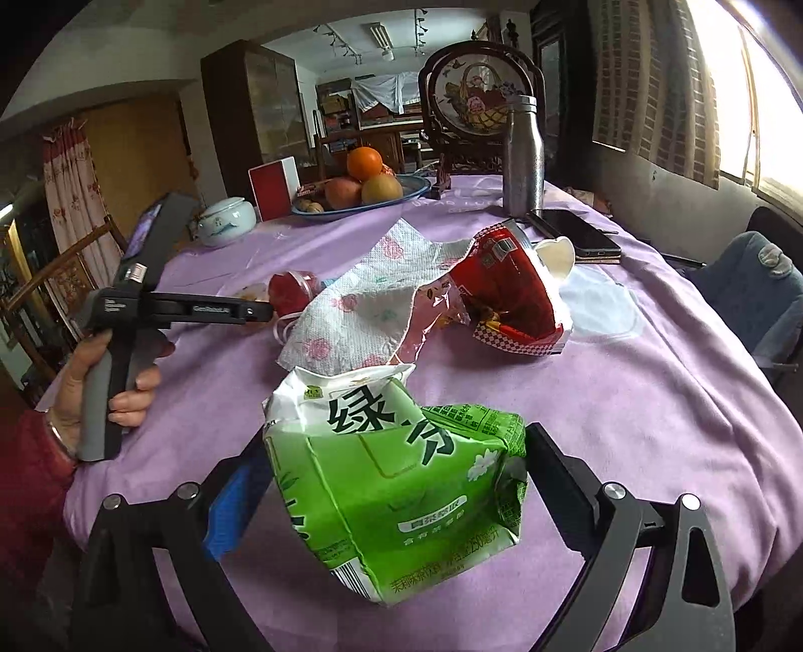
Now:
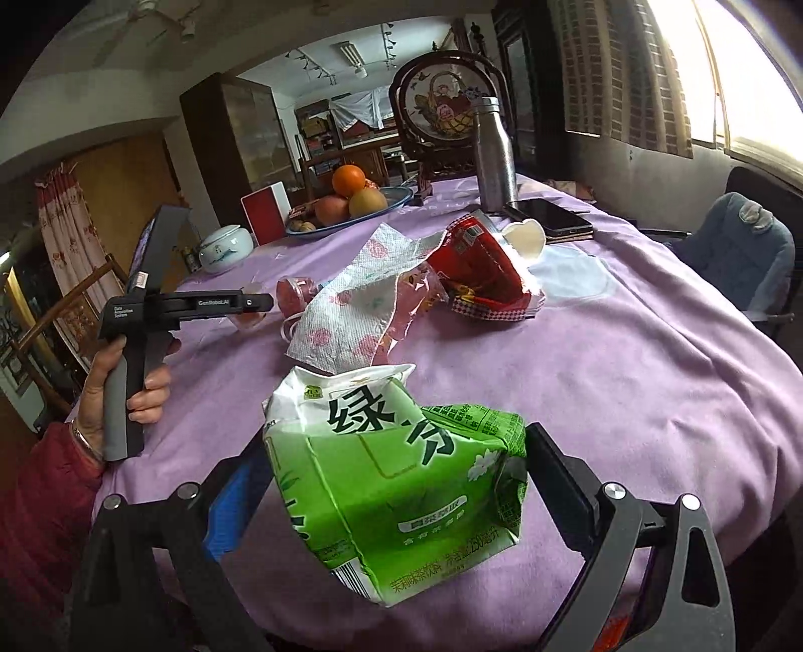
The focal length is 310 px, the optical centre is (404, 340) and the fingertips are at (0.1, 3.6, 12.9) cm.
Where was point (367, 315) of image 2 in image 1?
[375, 329]
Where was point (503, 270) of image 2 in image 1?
[535, 297]
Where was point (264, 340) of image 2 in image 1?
[255, 336]
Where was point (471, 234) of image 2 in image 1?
[502, 248]
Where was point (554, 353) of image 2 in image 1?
[578, 399]
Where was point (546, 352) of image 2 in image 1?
[570, 397]
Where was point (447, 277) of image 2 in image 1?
[469, 293]
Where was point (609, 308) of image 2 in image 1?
[637, 351]
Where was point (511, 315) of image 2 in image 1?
[537, 350]
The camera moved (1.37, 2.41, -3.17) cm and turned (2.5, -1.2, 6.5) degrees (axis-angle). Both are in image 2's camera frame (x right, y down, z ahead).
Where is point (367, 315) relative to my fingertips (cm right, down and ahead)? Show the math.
Match in image 1: (375, 329)
Lens distortion: small
Without the rotation = (375, 329) rotated by (-2.5, 1.2, -6.5) degrees = (381, 345)
Shift in y = 345 - 315 = 30 px
Pixels from centre = 345 - 340 = 5 px
Depth = (focal length · move down - pixels from centre · move ahead) / shift = (310 · 2.41 - 5 · (-3.17)) / 30 = (747.1 - (-15.85)) / 30 = 762.95 / 30 = 25.4 cm
Right of the camera = (x - centre x) · depth / focal length = (367 - 404) · 25.4 / 310 = -3.0 cm
Down from the camera = (y - centre y) · depth / focal length = (315 - 340) · 25.4 / 310 = -2.0 cm
From the fingertips = (right, down, depth) - fingertips = (-3.0, -2.0, 25.4) - (0.1, 3.6, 12.9) = (-3.1, -5.6, 12.5) cm
Is that point where the fingertips would close? no
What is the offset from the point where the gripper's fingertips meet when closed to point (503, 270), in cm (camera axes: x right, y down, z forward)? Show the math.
Match in image 1: (535, 297)
Lens distortion: too large to triangulate
Estimated depth ≈ 23.6 cm
Right of the camera ≈ 7.9 cm
Down from the camera ≈ -5.7 cm
From the fingertips = (right, down, depth) - fingertips = (7.9, -5.7, 23.6) - (0.1, 3.6, 12.9) = (7.8, -9.3, 10.7) cm
Is that point where the fingertips would close? no
